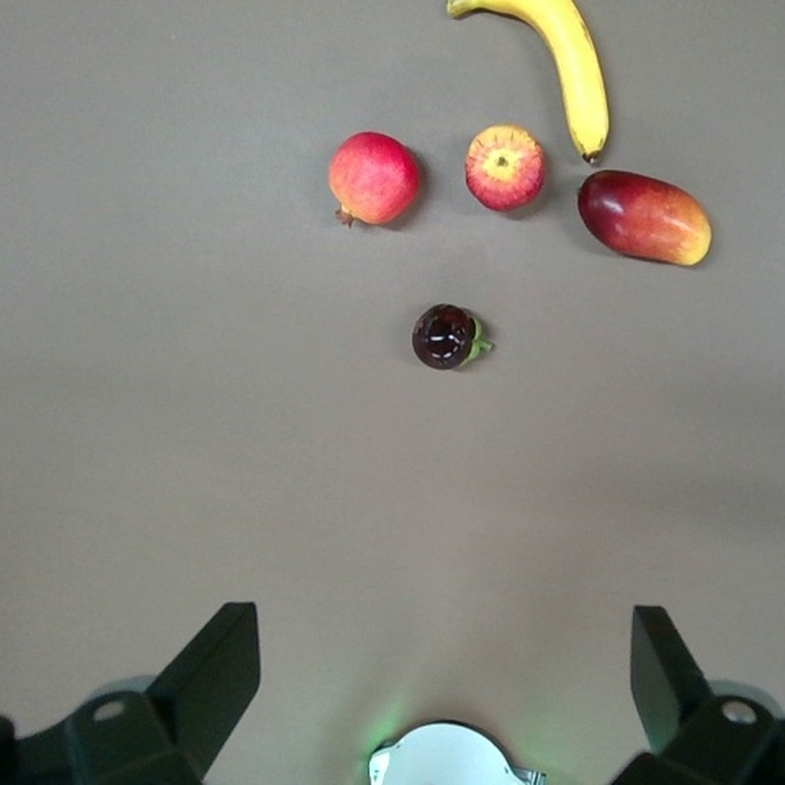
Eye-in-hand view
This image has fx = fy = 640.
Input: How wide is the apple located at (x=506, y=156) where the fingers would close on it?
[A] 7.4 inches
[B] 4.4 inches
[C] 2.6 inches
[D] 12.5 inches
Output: [C]
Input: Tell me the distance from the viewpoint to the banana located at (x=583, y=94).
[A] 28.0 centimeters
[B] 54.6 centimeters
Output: [B]
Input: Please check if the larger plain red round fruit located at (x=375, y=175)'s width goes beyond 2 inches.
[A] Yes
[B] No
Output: [A]
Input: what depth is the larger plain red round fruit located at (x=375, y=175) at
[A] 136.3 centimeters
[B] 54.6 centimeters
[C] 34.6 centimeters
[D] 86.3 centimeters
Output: [B]
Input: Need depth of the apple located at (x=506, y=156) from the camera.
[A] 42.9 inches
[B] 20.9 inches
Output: [B]
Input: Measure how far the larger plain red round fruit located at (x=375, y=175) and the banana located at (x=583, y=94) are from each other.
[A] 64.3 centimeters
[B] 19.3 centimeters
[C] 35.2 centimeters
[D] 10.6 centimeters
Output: [B]
